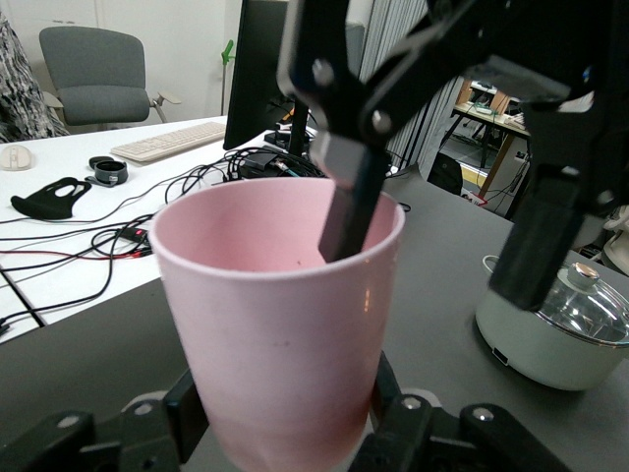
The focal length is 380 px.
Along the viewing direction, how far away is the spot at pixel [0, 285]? approximately 620 mm
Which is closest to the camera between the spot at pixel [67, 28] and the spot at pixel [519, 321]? the spot at pixel [519, 321]
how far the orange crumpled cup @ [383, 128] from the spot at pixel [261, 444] I can't tell, because I don't see any orange crumpled cup.
